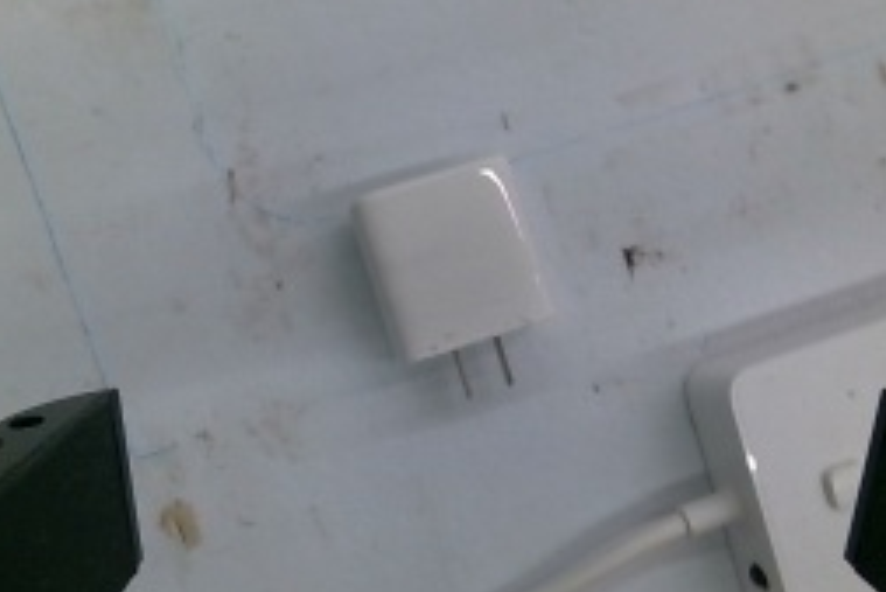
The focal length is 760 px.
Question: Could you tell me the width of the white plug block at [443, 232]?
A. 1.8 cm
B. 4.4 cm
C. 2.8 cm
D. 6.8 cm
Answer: B.

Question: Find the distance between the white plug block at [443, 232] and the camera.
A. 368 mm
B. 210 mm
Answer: B.

